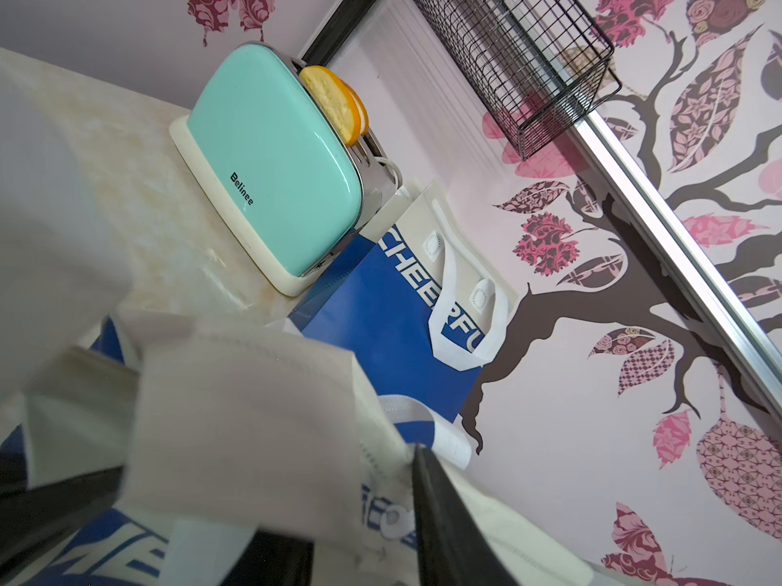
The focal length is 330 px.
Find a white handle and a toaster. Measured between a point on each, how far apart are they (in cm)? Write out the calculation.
White handle: pixel (451, 355), depth ≈ 35.6 cm
Toaster: pixel (294, 190), depth ≈ 39.9 cm
Offset in the image plane ≈ 25.2 cm
Depth offset = 39.9 - 35.6 = 4.3 cm
Straight-line distance = sqrt(offset in the image plane^2 + depth offset^2) = sqrt(25.2^2 + 4.3^2) = 25.6 cm
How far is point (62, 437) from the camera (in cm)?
9.6
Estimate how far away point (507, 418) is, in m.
0.543
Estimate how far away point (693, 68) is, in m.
0.385
